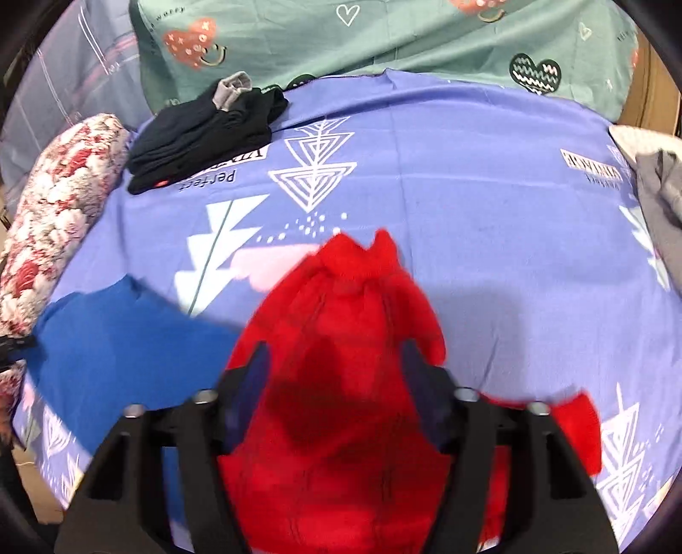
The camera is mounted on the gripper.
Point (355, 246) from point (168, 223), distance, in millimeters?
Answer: 271
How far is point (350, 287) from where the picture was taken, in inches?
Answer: 7.3
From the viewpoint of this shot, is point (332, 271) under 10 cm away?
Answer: No.
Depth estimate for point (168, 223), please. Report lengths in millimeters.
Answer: 302
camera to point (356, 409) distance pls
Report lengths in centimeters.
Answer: 14.2
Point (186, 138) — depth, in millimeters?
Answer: 300
